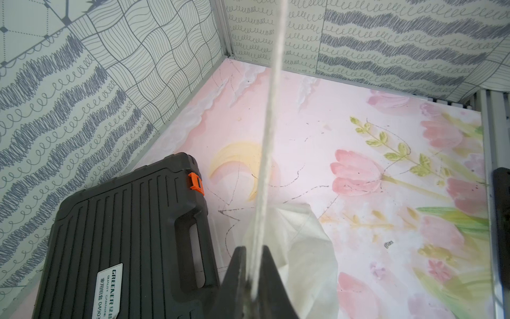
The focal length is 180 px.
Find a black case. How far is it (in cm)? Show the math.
Position in the image: (126, 222)
Endpoints: (50, 235), (210, 235)
Size in pixels = 210 - 50 = 160 px
Physical size: about 28.9 cm
Depth = focal length * physical size / size in pixels = 180 * 28.9 / 160 = 32.5 cm
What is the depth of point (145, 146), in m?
0.515
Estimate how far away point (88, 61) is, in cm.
34.9
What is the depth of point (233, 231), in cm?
35.6
